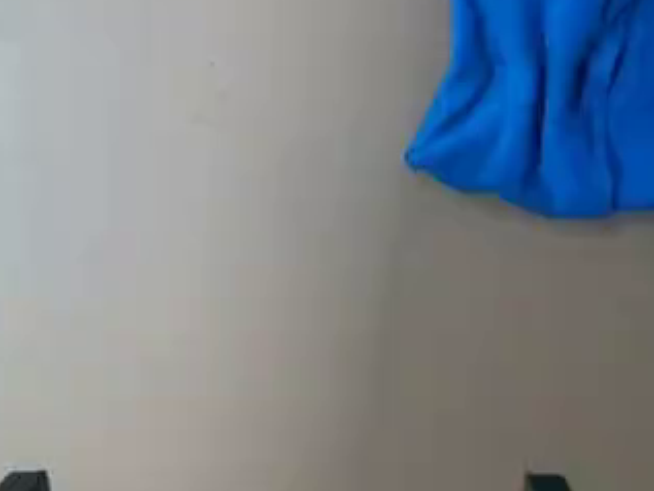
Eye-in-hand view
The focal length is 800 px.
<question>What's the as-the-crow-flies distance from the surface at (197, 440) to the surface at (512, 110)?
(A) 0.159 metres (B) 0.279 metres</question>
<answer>B</answer>
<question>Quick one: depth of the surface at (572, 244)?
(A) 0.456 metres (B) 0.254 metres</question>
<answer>A</answer>
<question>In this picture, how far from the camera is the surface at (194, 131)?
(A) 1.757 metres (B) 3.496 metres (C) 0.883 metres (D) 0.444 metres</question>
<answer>D</answer>
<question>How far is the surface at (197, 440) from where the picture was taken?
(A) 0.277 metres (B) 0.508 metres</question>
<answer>B</answer>
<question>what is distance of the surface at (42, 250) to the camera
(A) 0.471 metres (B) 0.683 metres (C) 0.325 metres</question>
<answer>A</answer>
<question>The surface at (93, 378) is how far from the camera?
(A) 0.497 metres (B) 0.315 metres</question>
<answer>A</answer>
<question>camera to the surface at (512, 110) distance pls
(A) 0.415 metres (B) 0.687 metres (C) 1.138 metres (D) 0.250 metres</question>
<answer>A</answer>
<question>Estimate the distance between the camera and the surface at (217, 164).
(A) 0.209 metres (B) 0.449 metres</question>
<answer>B</answer>
